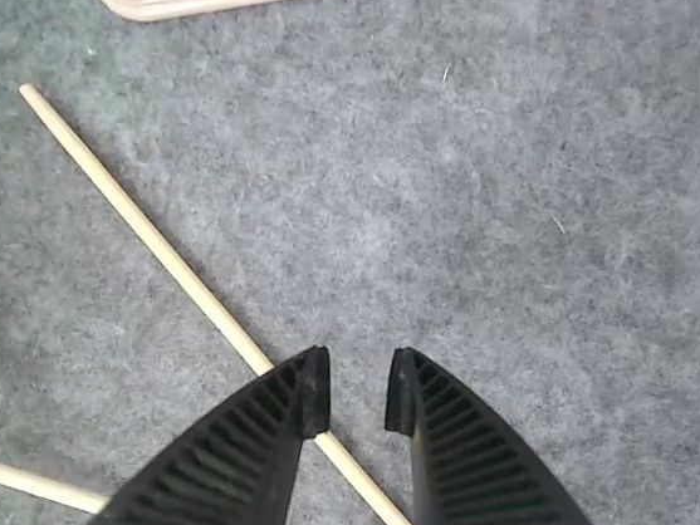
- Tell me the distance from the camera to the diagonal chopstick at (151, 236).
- 7.3 inches
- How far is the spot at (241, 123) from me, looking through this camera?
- 7.2 inches
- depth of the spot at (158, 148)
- 7.3 inches
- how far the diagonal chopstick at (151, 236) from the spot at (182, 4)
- 2.9 inches
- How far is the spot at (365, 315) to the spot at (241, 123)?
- 2.9 inches
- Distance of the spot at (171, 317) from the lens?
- 7.3 inches
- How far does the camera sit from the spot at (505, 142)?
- 6.8 inches
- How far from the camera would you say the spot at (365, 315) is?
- 7.0 inches
